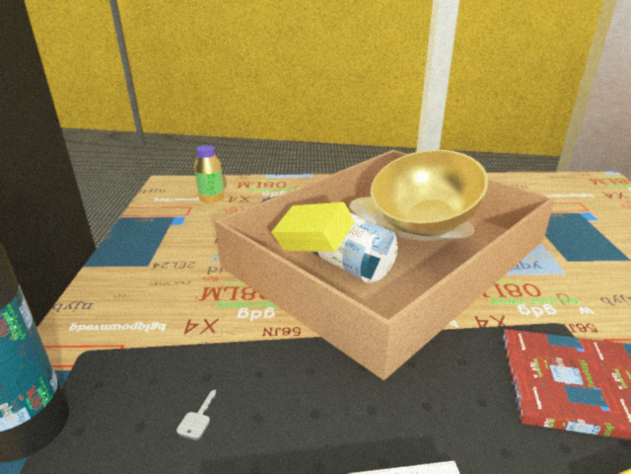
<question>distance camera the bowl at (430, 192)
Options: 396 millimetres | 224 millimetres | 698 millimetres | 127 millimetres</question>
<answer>698 millimetres</answer>
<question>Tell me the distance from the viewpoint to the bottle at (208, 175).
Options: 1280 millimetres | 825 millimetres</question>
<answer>825 millimetres</answer>
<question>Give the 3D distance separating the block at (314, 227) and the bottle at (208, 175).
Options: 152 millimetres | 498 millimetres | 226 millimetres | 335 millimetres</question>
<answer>335 millimetres</answer>
